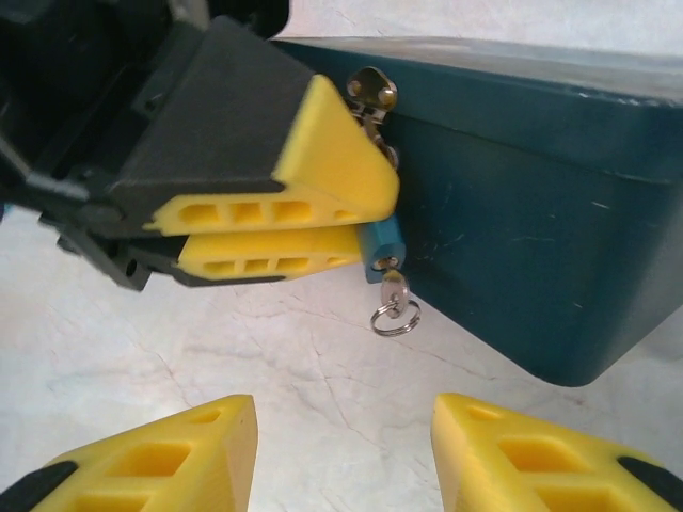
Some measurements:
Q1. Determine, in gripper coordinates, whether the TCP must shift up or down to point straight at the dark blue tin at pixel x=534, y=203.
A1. up

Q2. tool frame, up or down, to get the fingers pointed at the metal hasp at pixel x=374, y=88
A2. up

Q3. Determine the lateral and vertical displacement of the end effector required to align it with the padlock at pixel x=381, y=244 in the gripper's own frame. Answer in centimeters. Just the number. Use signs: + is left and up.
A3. -1.1, 2.3

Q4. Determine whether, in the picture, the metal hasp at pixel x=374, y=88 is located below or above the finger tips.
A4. above

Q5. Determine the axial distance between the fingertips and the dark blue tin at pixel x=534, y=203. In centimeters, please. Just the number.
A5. 3.1

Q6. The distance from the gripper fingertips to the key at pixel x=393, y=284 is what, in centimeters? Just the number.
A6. 4.3

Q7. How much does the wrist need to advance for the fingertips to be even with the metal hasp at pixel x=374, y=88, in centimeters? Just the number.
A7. 7.2

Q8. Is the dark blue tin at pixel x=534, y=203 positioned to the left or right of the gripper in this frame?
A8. right

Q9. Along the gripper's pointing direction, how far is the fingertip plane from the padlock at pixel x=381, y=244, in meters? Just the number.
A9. 0.041

